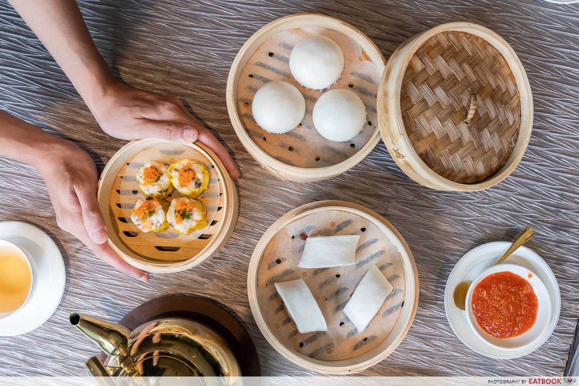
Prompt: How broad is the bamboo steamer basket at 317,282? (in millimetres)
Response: 190 mm

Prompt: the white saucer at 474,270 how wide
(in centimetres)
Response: 14 cm

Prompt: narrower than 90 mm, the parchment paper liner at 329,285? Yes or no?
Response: No

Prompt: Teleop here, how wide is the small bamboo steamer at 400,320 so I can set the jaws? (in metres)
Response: 0.19 m

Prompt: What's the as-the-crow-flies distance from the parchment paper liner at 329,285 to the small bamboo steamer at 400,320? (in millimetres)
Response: 87 mm

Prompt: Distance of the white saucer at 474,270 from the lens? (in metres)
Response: 0.49 m

